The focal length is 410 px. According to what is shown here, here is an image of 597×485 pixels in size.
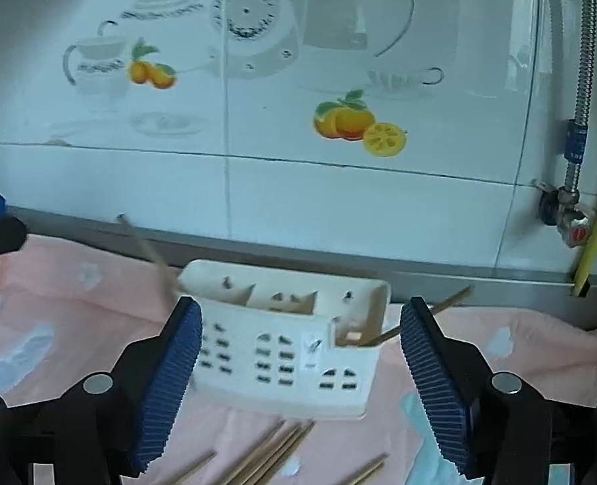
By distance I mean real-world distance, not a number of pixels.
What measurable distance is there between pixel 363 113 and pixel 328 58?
0.067 metres

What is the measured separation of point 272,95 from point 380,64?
0.388 ft

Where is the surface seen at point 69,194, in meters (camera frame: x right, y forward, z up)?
(-0.335, 0.530, 0.063)

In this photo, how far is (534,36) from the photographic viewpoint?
33.0 centimetres

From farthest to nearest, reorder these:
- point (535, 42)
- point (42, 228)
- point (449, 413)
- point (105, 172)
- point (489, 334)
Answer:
point (42, 228) → point (105, 172) → point (489, 334) → point (535, 42) → point (449, 413)

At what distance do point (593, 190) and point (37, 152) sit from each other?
747mm

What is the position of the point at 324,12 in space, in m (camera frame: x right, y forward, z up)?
(0.026, 0.363, 0.228)

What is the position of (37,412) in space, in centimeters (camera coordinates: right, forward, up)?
(-5.5, 6.8, -3.7)

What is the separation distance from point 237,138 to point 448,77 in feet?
0.780

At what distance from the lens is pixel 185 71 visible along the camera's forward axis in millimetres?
417

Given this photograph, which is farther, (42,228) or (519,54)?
(42,228)

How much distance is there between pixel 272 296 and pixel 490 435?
1.147 feet

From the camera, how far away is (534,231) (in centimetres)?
42.9

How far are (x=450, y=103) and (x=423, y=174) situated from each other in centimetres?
8.2

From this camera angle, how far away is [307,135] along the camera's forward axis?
0.428 meters

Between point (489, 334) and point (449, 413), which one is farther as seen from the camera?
point (489, 334)

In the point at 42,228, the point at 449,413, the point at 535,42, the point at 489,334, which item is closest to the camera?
the point at 449,413

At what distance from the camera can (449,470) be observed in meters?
0.340

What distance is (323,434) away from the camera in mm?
388

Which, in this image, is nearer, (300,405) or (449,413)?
(449,413)

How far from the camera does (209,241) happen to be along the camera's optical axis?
503 mm

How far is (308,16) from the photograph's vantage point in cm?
36.8

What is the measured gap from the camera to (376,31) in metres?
0.363
